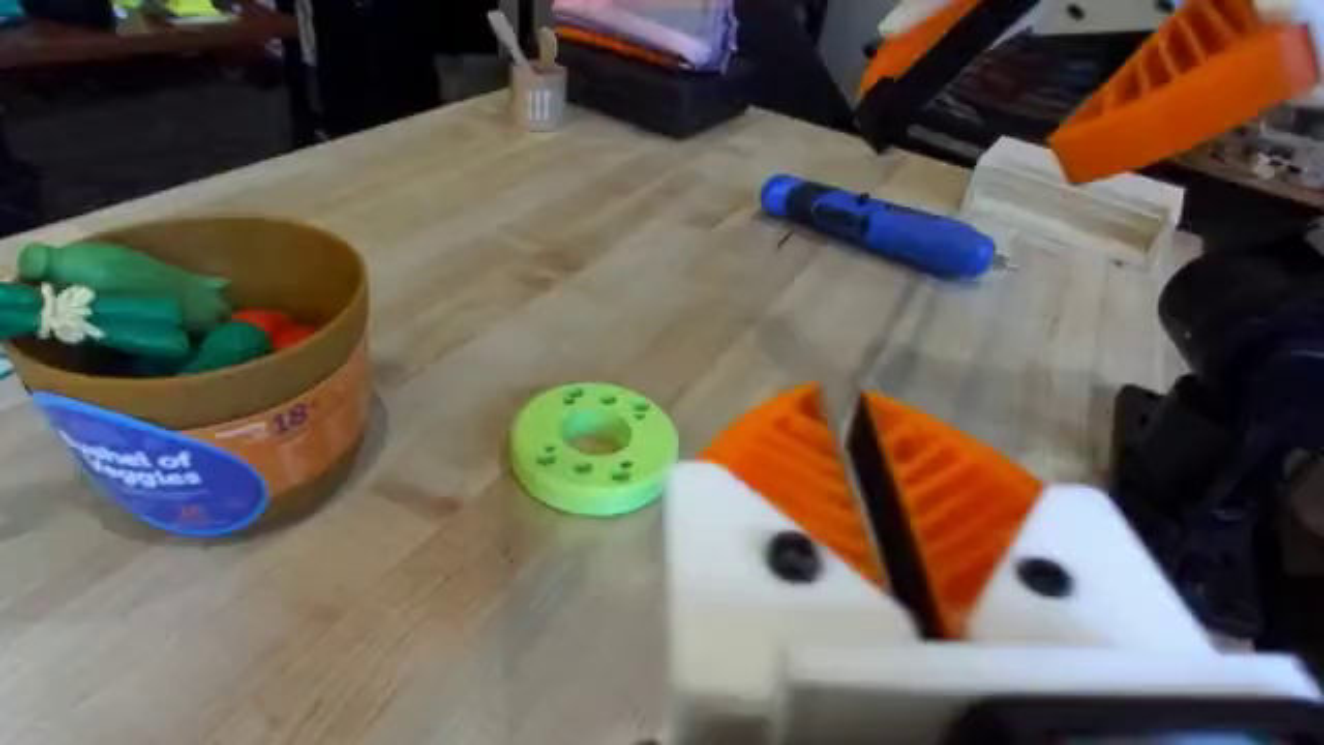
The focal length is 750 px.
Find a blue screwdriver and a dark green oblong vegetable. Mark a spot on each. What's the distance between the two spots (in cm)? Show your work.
Blue screwdriver: pixel (880, 224), depth ~ 65.8 cm
Dark green oblong vegetable: pixel (125, 328), depth ~ 30.0 cm
Gap across the image ~ 42.3 cm
Depth gap = 65.8 - 30.0 = 35.8 cm
Straight-line distance = sqrt(gap across the image**2 + depth gap**2) = sqrt(42.3**2 + 35.8**2) = 55.4 cm
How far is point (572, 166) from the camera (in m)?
0.747
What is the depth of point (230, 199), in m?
0.599
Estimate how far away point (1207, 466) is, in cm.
38.8
